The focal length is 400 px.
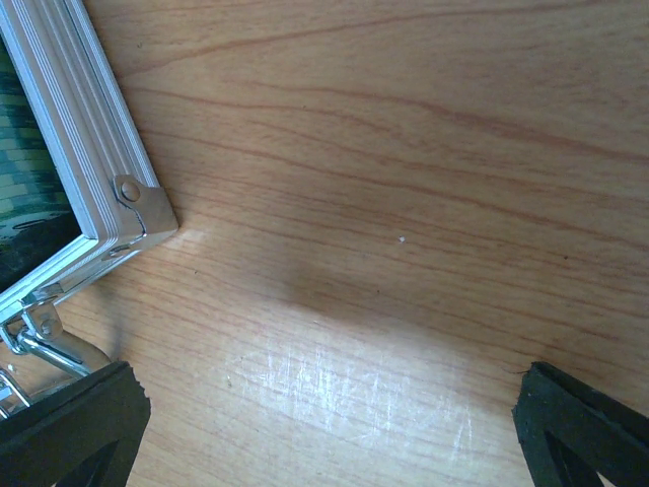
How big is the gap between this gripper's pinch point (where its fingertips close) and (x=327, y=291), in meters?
0.028

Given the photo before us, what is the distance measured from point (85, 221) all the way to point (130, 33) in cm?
7.0

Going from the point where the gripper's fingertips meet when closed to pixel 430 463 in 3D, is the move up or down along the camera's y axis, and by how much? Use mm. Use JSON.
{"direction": "down", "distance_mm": 27}

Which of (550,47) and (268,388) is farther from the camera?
(268,388)

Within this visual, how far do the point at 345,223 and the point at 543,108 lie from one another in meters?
0.055

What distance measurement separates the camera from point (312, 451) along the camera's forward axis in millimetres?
124

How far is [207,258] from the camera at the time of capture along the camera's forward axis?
131mm

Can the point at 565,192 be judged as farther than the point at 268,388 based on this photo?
No

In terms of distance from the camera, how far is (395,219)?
0.345 feet

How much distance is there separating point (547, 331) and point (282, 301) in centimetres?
7.2

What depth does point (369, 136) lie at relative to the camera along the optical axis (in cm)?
10.5

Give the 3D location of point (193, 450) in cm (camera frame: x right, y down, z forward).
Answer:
(-4.8, 7.6, 14.4)

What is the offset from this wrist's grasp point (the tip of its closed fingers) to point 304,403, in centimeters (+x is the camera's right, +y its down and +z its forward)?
(-0.7, 1.6, 2.8)

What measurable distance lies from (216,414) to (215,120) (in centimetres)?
9.9

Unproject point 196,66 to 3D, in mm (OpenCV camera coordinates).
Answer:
(-40, -55, 123)

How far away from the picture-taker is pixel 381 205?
10.6 cm

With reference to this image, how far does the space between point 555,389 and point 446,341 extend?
1.20 inches

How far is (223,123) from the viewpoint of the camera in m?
0.122

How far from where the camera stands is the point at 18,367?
177mm

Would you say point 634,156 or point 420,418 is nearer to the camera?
point 634,156

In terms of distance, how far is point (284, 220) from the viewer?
11.8 centimetres

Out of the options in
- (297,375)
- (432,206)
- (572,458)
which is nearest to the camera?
(572,458)

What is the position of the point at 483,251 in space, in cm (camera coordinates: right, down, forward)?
(3.9, 0.2, 9.8)

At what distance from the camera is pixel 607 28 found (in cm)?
8.3

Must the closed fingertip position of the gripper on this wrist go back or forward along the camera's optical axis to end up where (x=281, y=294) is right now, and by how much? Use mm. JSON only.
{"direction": "forward", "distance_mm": 26}

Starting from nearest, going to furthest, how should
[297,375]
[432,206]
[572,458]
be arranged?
1. [572,458]
2. [432,206]
3. [297,375]

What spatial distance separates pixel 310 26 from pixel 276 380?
105 millimetres
